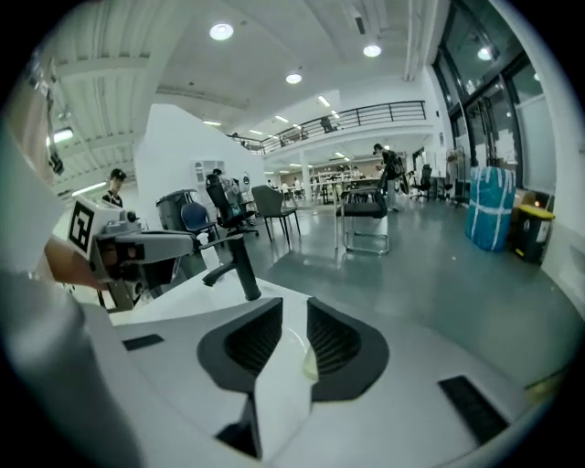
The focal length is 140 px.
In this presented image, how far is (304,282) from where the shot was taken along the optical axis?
110.1cm

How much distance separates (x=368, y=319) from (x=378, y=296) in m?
0.208

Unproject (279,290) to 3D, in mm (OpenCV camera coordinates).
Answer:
(-35, 166, 361)

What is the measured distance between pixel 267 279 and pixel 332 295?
0.597 m

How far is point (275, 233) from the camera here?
239.2 centimetres

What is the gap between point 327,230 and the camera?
7.028 ft

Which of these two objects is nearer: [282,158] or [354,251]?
[354,251]

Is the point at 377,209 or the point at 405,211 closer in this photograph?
the point at 377,209

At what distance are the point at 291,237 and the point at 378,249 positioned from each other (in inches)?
48.89

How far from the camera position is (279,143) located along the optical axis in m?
6.269

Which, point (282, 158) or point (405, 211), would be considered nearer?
point (405, 211)

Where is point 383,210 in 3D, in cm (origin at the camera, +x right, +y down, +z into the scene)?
(83.9, -17.9, 112.1)

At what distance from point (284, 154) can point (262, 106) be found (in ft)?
9.345

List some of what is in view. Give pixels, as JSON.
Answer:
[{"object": "soap", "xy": [310, 366]}]

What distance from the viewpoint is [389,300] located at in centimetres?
75.2

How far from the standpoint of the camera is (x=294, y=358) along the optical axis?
0.187m

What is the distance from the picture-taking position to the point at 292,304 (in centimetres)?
30.6

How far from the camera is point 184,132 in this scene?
2.507 m
